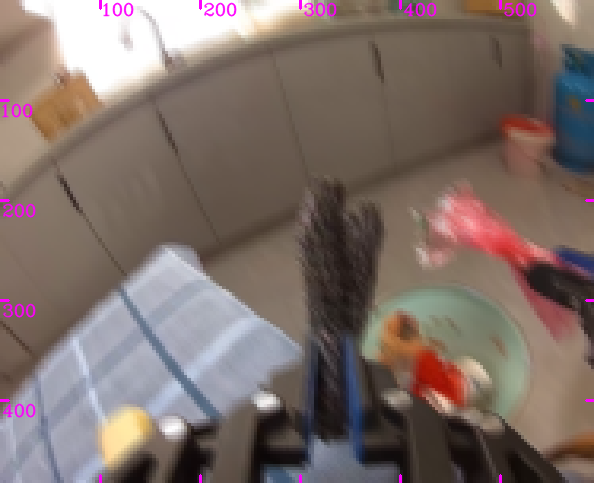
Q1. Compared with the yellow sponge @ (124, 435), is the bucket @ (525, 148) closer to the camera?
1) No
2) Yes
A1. 1

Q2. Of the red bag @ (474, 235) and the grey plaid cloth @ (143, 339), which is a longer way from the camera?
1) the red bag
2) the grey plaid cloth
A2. 2

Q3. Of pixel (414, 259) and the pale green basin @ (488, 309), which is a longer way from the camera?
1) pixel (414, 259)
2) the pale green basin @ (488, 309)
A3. 1

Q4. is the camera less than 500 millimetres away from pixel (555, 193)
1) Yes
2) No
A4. 2

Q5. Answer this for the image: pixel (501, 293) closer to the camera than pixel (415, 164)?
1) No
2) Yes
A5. 2

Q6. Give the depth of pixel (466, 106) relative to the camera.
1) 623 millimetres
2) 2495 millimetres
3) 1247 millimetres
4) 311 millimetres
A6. 3

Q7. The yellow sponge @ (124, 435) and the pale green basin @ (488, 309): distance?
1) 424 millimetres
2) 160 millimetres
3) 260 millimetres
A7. 1

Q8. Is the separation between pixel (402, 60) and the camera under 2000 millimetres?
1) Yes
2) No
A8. 1

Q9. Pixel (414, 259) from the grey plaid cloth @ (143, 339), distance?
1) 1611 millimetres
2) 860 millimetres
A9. 2

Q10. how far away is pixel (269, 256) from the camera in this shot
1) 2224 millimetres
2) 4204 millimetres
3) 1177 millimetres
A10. 3

